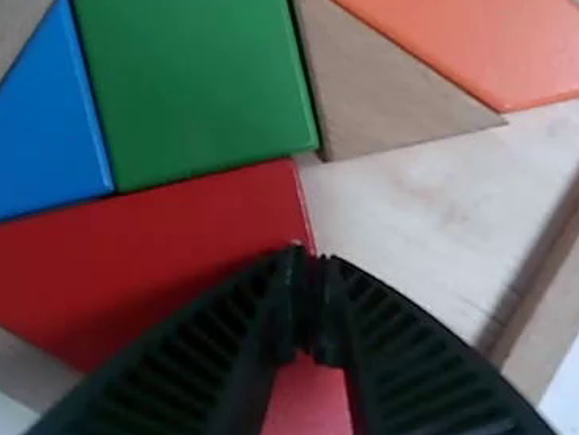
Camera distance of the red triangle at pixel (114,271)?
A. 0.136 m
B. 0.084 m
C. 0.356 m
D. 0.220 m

A. 0.136 m

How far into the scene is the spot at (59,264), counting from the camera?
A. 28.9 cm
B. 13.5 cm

B. 13.5 cm

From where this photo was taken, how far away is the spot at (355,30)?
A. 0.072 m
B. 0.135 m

B. 0.135 m

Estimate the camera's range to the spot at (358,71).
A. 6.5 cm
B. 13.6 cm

B. 13.6 cm

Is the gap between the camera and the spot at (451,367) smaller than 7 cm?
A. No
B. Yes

A. No

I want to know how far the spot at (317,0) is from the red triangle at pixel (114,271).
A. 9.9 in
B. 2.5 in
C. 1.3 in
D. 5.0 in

B. 2.5 in

